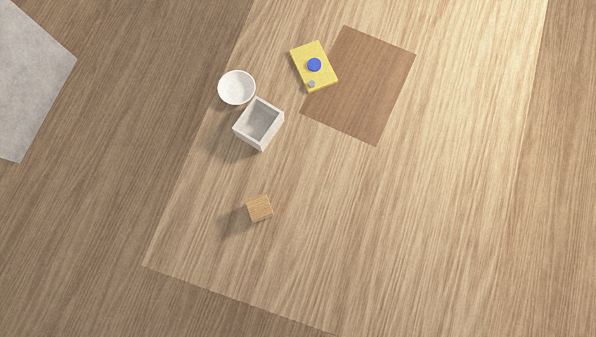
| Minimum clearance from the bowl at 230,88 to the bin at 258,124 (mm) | 17 |
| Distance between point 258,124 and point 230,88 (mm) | 133 |
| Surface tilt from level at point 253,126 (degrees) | 0 |
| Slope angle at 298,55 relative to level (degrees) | 0 |
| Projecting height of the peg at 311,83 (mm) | 10 |
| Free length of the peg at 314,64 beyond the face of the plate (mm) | 8 |
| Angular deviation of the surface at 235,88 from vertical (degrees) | 90 |
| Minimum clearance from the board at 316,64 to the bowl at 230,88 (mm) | 125 |
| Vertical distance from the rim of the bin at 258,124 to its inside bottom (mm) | 51 |
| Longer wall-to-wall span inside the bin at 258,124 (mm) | 91 |
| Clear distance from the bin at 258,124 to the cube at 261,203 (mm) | 116 |
